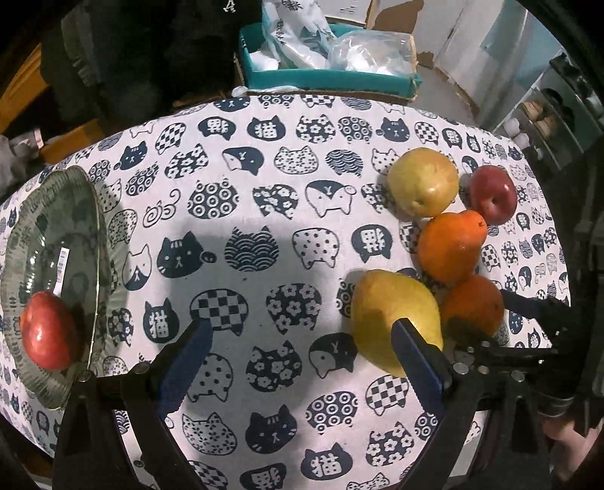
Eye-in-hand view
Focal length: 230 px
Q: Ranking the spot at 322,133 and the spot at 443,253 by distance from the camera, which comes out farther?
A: the spot at 322,133
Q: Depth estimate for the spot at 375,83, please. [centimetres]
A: 33.0 centimeters
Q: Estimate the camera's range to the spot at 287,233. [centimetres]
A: 18.3 centimeters
